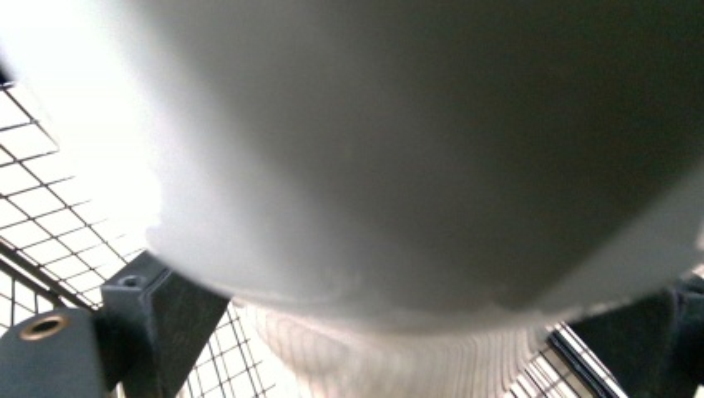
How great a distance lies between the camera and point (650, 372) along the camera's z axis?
0.062m

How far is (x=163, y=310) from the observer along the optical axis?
0.063 m

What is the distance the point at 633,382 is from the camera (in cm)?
6.6

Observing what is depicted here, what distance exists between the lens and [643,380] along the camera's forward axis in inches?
2.51

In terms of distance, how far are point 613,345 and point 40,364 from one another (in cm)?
9.7

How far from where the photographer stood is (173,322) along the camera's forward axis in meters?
0.066

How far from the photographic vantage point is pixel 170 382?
0.066m

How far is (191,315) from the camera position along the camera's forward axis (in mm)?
73

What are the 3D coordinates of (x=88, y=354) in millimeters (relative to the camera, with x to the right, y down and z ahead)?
(-38, 22, 51)

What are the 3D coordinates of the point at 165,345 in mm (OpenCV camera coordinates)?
(-33, 26, 64)

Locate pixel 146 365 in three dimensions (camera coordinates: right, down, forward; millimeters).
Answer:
(-36, 29, 63)

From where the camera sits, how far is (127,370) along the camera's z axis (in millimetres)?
63

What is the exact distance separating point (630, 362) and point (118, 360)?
0.091 meters

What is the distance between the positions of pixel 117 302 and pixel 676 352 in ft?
0.304

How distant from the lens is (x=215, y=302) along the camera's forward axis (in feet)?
0.267
